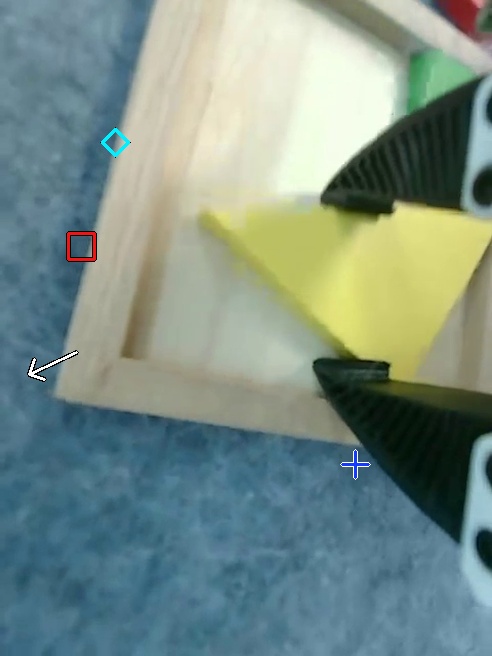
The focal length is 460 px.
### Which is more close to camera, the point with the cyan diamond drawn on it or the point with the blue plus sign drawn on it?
the point with the cyan diamond drawn on it

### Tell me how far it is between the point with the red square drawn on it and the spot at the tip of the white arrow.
approximately 2.6 centimetres

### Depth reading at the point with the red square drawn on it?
approximately 9.0 centimetres

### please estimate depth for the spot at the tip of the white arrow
approximately 8.6 centimetres

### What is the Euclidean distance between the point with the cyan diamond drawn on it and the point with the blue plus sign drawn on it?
approximately 9.7 centimetres

